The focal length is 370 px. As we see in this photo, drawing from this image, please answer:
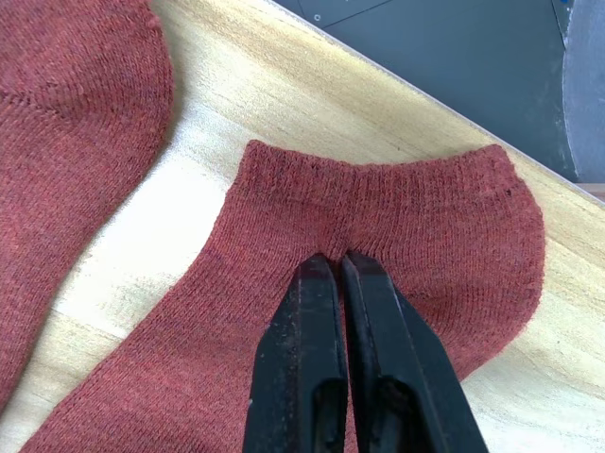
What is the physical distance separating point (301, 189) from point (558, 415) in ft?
0.400

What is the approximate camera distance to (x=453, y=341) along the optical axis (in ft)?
0.334

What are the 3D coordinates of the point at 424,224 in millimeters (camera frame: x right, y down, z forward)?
(32, 0, 99)

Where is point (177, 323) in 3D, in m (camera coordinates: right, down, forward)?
(-0.034, 0.027, 0.100)

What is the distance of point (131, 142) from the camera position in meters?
0.094

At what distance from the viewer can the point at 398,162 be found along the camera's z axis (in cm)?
10.5

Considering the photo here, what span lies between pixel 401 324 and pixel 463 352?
0.158ft

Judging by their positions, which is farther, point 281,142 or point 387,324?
point 281,142

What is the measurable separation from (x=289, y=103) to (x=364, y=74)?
0.022 m

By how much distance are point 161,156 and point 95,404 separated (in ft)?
0.237

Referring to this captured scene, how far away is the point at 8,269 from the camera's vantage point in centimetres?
9.7

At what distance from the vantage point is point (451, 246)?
0.327 ft

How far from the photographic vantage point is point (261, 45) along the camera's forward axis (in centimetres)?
9.9

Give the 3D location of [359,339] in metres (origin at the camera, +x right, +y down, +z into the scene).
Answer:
(0.010, 0.021, 0.067)

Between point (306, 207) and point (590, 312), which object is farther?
point (590, 312)

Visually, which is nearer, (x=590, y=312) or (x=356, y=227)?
(x=356, y=227)

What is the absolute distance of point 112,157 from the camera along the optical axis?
0.093m

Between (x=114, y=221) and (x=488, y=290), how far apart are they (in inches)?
4.11

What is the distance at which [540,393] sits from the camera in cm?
12.6

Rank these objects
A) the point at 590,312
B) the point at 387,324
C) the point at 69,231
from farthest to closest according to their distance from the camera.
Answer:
1. the point at 590,312
2. the point at 69,231
3. the point at 387,324

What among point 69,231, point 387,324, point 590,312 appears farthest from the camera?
point 590,312

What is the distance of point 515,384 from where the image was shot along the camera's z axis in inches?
4.87

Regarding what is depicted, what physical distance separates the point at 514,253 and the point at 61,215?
12.0 centimetres
